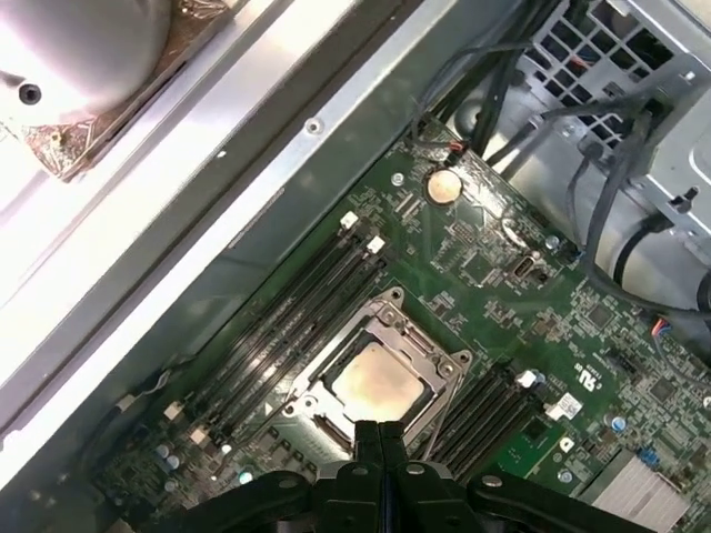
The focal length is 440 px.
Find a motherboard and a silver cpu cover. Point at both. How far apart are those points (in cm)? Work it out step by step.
Motherboard: pixel (433, 308), depth ≈ 26.5 cm
Silver cpu cover: pixel (381, 371), depth ≈ 25.5 cm
Difference across the image ≈ 4.8 cm
Depth difference = 26.5 - 25.5 = 1.0 cm
Straight-line distance = √(difference across the image² + depth difference²) = √(4.8² + 1.0²) = 4.9 cm
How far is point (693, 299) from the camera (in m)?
0.28
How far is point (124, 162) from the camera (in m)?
0.29
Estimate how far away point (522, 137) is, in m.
0.28
